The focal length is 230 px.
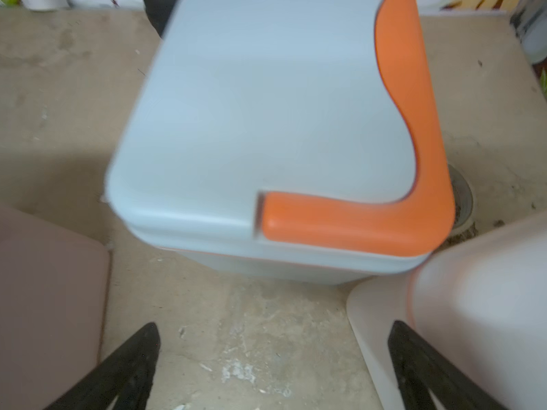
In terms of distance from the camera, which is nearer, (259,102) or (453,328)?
(453,328)

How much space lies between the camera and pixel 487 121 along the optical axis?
0.297 m

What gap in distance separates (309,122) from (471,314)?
0.300 feet

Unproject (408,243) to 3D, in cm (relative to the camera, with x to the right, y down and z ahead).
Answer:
(5.0, 1.3, 8.7)

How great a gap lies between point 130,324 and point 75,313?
0.047 m

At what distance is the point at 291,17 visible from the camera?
0.132m

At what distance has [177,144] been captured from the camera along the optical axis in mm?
103

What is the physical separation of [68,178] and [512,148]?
0.541 m

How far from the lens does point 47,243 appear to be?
0.550 ft

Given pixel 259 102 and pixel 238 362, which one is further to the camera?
pixel 238 362

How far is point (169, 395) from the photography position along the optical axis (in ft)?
0.650

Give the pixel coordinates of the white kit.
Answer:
(514, 301)

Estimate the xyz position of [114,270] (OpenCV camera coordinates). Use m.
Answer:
(-0.164, 0.063, 0.237)

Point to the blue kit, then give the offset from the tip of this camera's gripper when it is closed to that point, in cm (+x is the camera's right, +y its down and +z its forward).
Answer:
[265,124], offset (-0.3, -8.5, 0.9)

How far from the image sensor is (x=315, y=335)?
0.213 m

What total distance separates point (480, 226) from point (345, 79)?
242mm

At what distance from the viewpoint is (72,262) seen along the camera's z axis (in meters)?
0.189

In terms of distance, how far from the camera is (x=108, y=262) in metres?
0.237

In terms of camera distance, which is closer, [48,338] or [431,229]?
[431,229]
